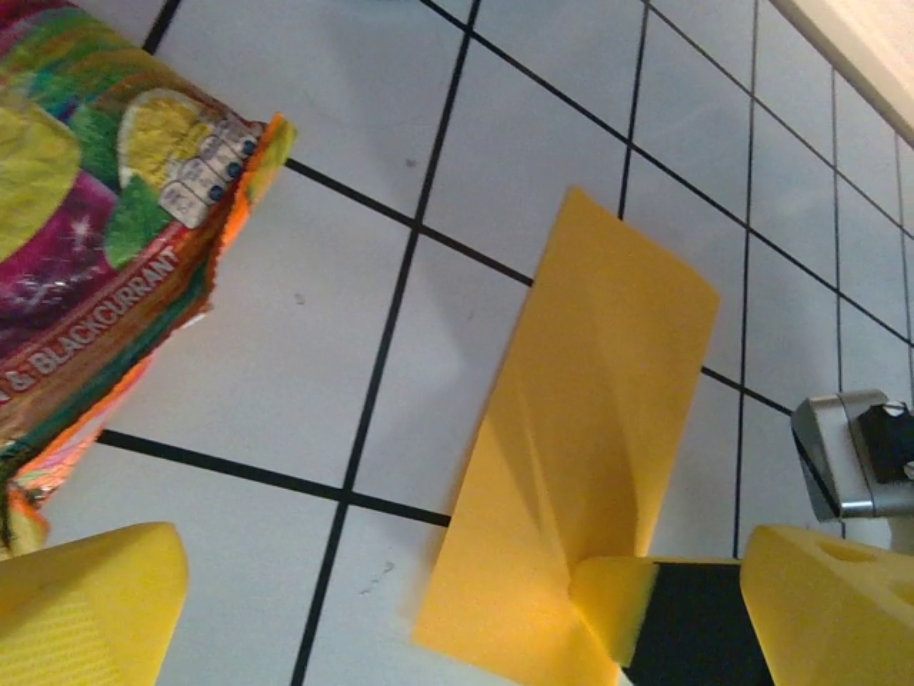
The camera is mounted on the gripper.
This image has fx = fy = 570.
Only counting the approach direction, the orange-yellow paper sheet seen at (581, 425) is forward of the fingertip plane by 13 cm.
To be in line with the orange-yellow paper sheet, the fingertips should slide 5 cm to the right.
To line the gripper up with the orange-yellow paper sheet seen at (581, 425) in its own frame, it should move 5 cm to the right and 6 cm down.
